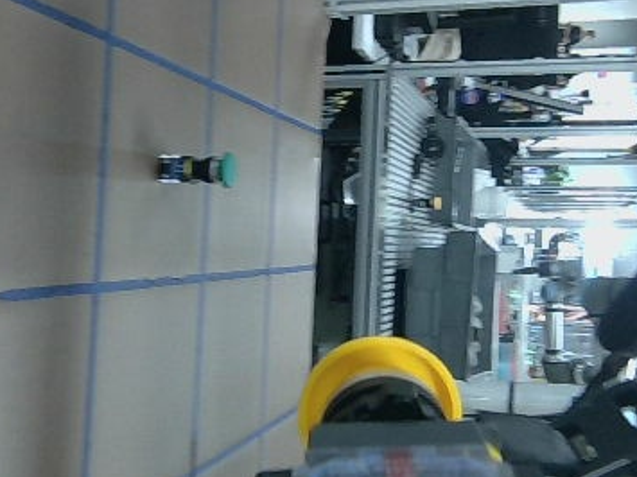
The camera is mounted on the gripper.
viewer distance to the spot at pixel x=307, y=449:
15.6 cm.
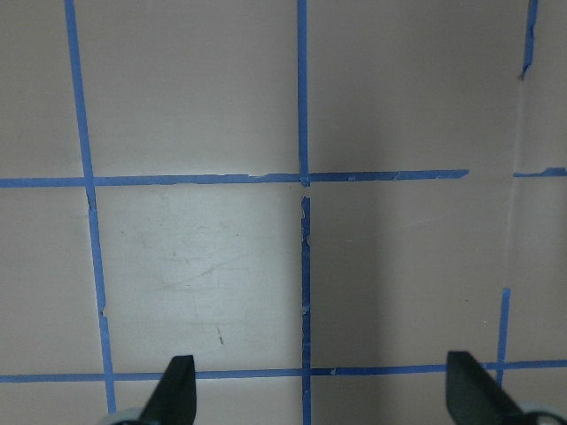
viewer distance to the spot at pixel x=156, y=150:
45.4 cm.
